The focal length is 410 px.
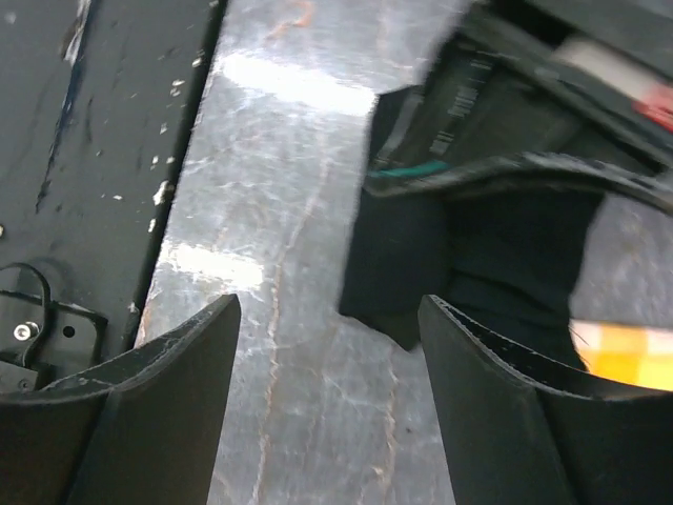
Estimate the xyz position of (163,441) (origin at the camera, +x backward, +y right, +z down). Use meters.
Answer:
(-0.084, -0.035, 0.039)

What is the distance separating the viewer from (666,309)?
0.760 ft

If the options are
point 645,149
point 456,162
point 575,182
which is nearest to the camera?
point 645,149

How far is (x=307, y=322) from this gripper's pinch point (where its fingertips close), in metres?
0.08

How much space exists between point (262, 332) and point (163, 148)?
11.2cm

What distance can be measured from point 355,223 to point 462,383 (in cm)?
11.9

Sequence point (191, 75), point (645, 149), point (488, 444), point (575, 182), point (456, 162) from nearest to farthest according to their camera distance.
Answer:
point (488, 444) → point (645, 149) → point (575, 182) → point (456, 162) → point (191, 75)

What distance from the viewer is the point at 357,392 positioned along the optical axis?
22.9cm

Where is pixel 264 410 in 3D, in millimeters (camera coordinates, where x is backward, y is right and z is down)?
(-228, -39, 87)

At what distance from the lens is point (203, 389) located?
109 millimetres

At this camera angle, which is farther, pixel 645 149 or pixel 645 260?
pixel 645 260

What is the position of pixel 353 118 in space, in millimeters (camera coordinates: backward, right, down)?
(-222, 10, -73)

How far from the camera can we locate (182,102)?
0.22m

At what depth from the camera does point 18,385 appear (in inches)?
8.54

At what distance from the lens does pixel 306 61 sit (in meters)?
0.22

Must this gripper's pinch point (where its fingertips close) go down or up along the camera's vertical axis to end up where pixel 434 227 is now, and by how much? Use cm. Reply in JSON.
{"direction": "up", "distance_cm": 3.3}

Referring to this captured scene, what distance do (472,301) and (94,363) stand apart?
0.664ft

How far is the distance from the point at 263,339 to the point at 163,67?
0.508 ft

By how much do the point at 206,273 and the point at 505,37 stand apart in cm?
17.4

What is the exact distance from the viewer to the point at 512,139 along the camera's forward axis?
0.15 m

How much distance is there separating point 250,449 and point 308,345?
67mm

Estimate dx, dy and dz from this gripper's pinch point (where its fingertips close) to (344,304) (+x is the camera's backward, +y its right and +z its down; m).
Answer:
(-0.064, 0.007, 0.006)

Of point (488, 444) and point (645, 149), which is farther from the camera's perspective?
point (645, 149)

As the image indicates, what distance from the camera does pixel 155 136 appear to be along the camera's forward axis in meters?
0.22

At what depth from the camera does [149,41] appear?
216 millimetres

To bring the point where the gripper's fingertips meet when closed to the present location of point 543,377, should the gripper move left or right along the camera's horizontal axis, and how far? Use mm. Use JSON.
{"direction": "right", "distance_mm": 43}

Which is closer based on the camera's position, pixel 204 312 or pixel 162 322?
pixel 204 312
